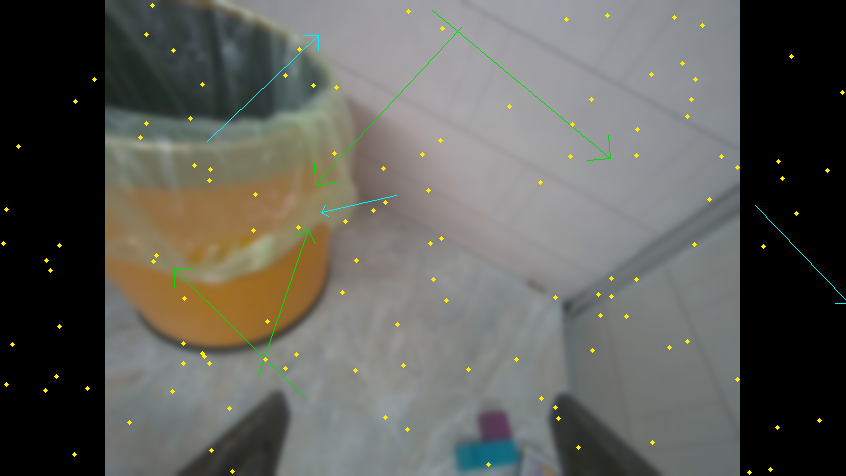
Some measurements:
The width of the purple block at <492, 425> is 40 mm.
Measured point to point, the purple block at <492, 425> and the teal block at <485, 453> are 31 mm apart.
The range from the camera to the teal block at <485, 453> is 339 mm.
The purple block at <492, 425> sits 354 mm from the camera.
